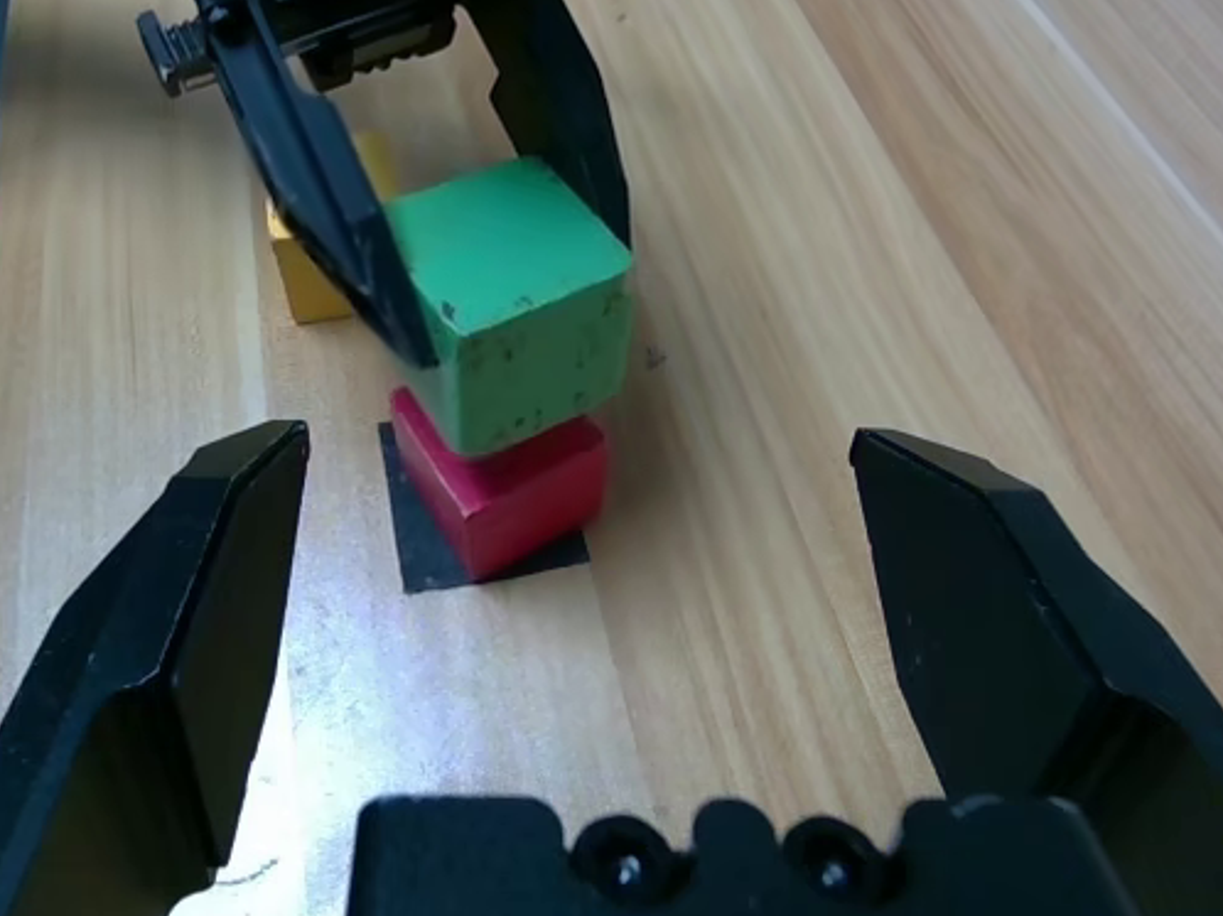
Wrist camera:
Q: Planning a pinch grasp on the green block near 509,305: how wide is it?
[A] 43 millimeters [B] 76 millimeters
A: A
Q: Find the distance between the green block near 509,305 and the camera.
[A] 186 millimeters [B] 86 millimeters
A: A
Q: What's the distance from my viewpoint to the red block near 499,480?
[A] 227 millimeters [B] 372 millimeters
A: A
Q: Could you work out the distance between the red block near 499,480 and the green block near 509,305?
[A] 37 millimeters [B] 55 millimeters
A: B
